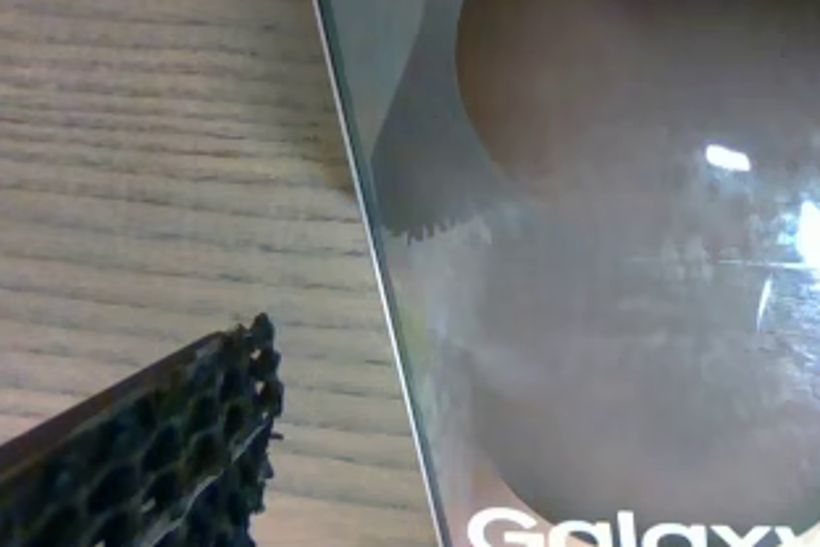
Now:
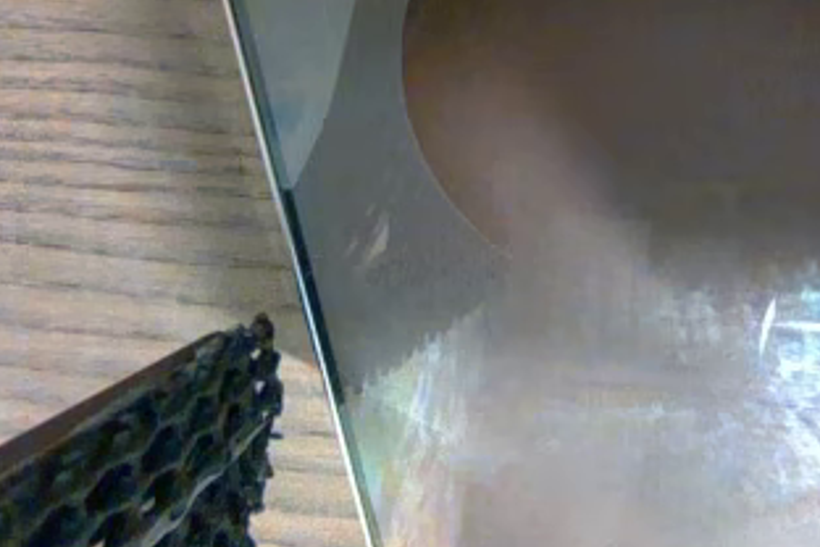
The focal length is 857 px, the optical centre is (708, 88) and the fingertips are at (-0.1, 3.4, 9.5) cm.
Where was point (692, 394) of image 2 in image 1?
[690, 322]
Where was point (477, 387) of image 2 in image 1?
[507, 315]
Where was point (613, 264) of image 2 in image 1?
[625, 215]
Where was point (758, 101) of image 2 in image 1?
[743, 82]
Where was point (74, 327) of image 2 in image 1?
[172, 271]
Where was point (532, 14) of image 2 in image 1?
[563, 11]
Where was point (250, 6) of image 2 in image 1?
[333, 4]
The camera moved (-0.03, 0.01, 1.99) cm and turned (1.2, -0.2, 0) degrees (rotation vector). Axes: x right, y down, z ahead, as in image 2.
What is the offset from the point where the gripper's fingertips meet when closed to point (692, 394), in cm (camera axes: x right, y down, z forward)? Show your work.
Match in image 1: (690, 322)
Lens distortion: small
Without the rotation = (690, 322) rotated by (-1.2, 0.2, 0) degrees = (693, 341)
Disparity in y = 341 - 394 = -53 px
Pixels from centre = 341 - 88 = 253 px
Depth = (focal length × move down - pixels from centre × move ahead) / disparity = (857 × 0.01 - 253 × 1.99) / (-53) = (8.57 - 503.47) / (-53) = -494.9 / (-53) = 9.3 cm
Right of the camera = (x - centre x) × depth / focal length = (692 - 708) × 9.3 / 857 = -0.2 cm
Down from the camera = (y - centre y) × depth / focal length = (394 - 88) × 9.3 / 857 = 3.3 cm
From the fingertips = (right, down, depth) - fingertips = (-0.2, 3.3, 9.3) - (-0.1, 3.4, 9.5) = (-0.1, -0.1, -0.2) cm
Would closing now pinch that exact spot? yes
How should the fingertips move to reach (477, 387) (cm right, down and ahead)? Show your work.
Match in image 1: (507, 315)
Lens distortion: small
Without the rotation = (507, 315) rotated by (-1.2, 0.2, 0) degrees = (509, 334)
Disparity in y = 334 - 387 = -53 px
Pixels from centre = 334 - 88 = 246 px
Depth = (focal length × move down - pixels from centre × move ahead) / disparity = (857 × 0.01 - 246 × 1.99) / (-53) = (8.57 - 489.54) / (-53) = -480.97 / (-53) = 9.1 cm
Right of the camera = (x - centre x) × depth / focal length = (477 - 708) × 9.1 / 857 = -2.5 cm
Down from the camera = (y - centre y) × depth / focal length = (387 - 88) × 9.1 / 857 = 3.2 cm
From the fingertips = (right, down, depth) - fingertips = (-2.5, 3.2, 9.1) - (-0.1, 3.4, 9.5) = (-2.4, -0.2, -0.4) cm
Would closing now pinch that exact spot? maybe
